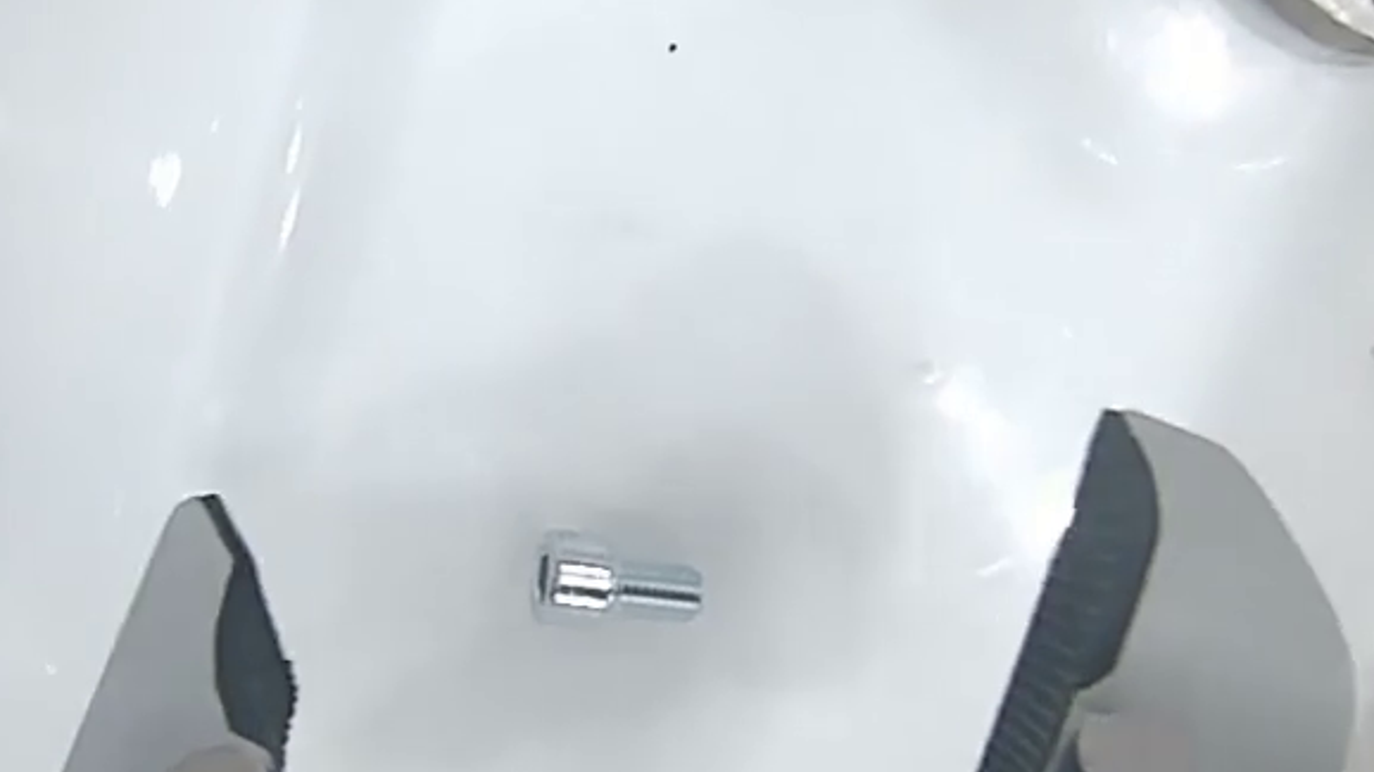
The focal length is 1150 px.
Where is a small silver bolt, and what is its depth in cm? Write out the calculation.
Position in the image: (578, 576)
Endpoints: (533, 576), (702, 576)
Apparent size = 702 − 533 = 169 px
Actual size ≈ 2.4 cm
Depth = focal length × actual size / apparent size = 1150 × 2.4 / 169 = 16.3 cm
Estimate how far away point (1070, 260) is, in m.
0.161
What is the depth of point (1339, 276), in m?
0.165
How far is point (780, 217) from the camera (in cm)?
15.6
